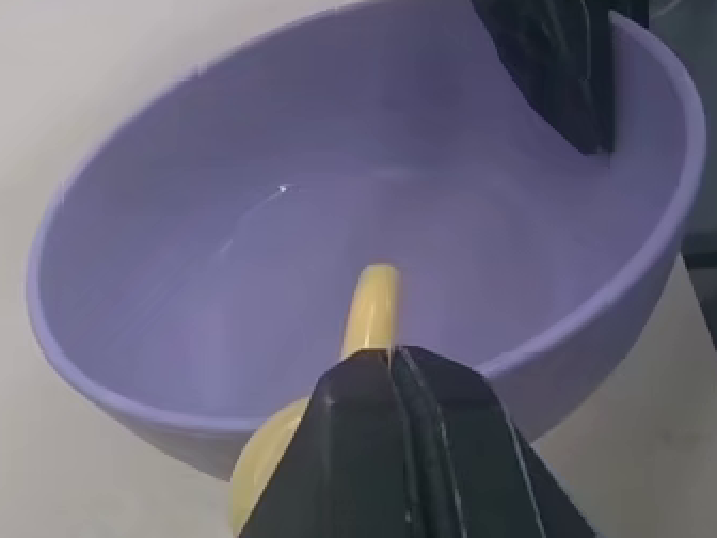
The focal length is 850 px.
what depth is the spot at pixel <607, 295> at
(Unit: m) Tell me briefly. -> Roughly 0.135 m from the viewpoint.
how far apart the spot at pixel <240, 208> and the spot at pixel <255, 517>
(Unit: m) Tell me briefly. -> I get 0.182 m.
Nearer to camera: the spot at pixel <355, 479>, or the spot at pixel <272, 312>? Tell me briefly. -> The spot at pixel <355, 479> is in front.
